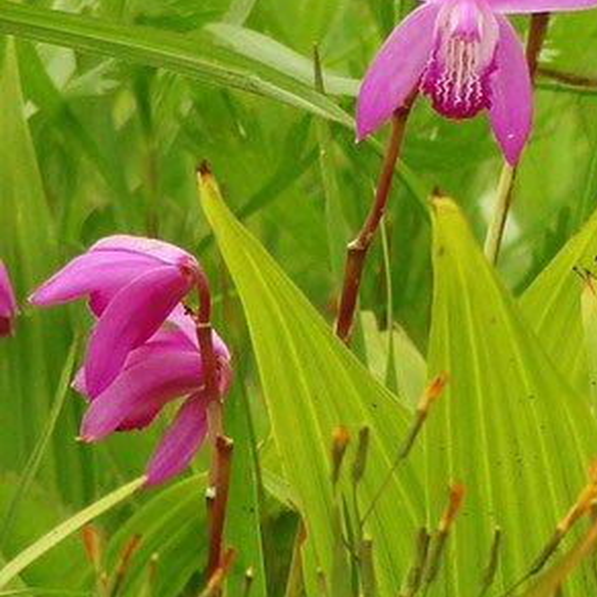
depth of the flower stalk at (371, 221)
Reply in plain English.
About 516 mm from the camera.

